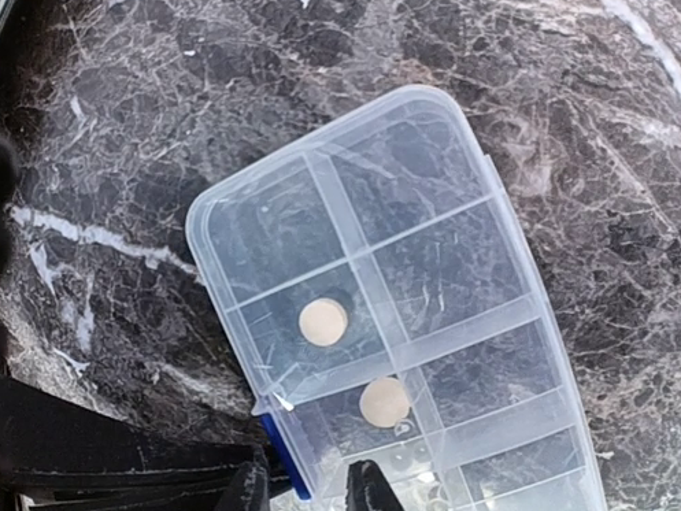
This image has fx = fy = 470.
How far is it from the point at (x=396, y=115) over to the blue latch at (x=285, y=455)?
It comes to 3.5 inches.

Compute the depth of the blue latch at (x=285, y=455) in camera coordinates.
Maybe 4.4 inches.

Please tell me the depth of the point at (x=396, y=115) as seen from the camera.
I'd estimate 4.2 inches.

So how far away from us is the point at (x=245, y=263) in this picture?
About 4.6 inches.

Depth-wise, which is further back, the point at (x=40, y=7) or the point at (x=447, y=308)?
Probably the point at (x=40, y=7).

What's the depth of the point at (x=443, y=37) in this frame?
About 4.0 inches.

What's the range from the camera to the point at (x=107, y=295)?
Depth: 5.3 inches.

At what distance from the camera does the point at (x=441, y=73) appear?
The camera is 4.1 inches from the point at (x=441, y=73).

